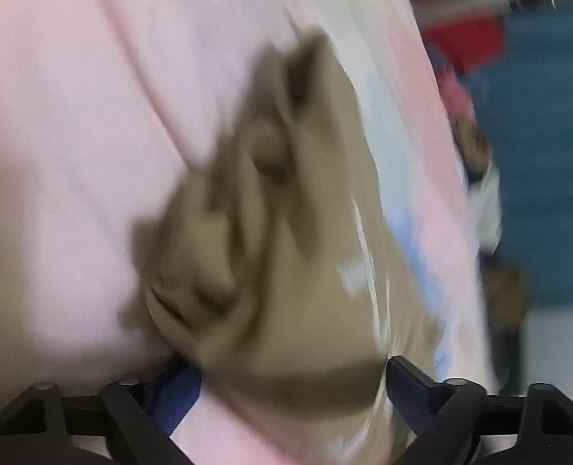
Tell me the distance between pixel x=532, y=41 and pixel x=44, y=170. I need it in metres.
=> approximately 1.751 metres
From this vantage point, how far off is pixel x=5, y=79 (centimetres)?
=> approximately 9.6 centimetres
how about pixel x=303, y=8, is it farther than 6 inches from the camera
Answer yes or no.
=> yes
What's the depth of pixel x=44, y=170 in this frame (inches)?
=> approximately 4.2 inches
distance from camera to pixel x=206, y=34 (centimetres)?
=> approximately 18.7 centimetres
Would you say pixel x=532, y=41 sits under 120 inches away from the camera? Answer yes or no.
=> yes
